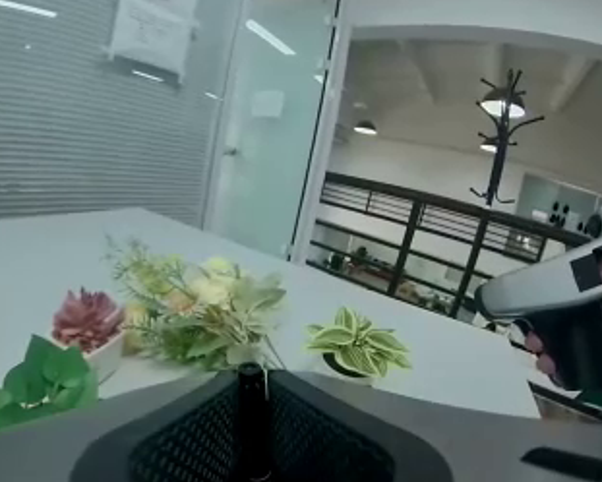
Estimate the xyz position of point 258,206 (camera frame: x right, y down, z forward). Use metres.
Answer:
(-0.303, -0.251, 2.070)

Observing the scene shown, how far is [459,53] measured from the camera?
3.194m

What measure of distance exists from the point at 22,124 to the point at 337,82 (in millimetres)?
1970

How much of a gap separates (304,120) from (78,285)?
194.9cm

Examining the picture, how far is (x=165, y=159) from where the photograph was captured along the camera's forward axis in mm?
1086

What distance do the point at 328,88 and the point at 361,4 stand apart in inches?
29.69

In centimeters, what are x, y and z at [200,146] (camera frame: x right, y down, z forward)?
(-44.5, -42.9, 121.5)

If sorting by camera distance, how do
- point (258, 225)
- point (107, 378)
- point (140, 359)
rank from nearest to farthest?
point (107, 378)
point (140, 359)
point (258, 225)

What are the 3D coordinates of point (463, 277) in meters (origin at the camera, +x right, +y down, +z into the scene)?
(0.927, 0.212, 1.598)

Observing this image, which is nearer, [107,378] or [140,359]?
[107,378]

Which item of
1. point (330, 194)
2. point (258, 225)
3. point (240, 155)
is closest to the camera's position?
point (240, 155)

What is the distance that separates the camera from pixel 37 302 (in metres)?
0.272

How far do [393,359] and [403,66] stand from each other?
4.486 meters

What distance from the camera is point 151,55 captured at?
87.3 centimetres

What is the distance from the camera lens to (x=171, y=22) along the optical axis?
881 millimetres

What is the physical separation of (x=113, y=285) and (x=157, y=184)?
84.5 centimetres

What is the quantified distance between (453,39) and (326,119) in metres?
1.132

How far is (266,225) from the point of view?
84.14 inches

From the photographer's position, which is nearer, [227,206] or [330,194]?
[227,206]

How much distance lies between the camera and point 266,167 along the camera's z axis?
198.7cm

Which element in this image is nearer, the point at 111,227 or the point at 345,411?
the point at 345,411

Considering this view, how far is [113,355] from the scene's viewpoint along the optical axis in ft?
0.709

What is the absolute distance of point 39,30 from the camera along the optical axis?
0.532m
